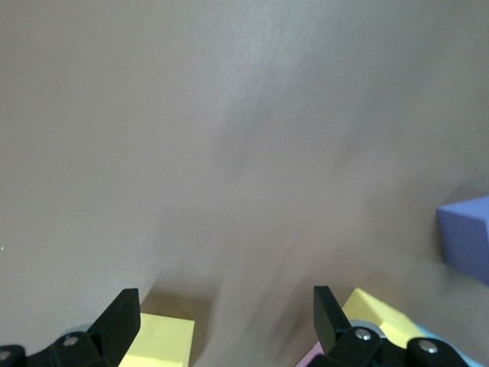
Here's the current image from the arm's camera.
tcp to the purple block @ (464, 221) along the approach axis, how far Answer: Something like 9.2 cm.
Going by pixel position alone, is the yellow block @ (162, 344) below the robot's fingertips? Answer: Yes.
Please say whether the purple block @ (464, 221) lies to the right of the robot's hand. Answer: yes
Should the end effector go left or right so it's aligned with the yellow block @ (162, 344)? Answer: Left, that's it.
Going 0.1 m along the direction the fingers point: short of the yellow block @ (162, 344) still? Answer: no
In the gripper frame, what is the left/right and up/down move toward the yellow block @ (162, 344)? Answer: Move 6.0 cm left and 8.7 cm down.
